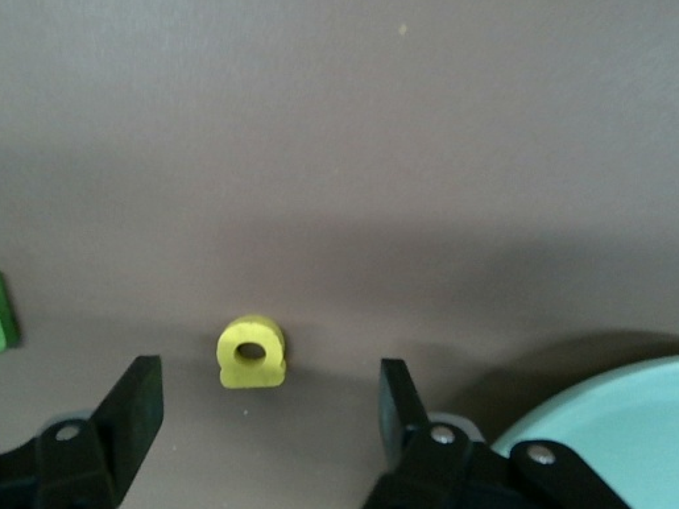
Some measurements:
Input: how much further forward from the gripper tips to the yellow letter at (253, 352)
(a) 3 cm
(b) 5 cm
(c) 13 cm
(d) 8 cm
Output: (a) 3 cm
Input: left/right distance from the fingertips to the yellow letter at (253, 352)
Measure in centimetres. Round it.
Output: left 1 cm
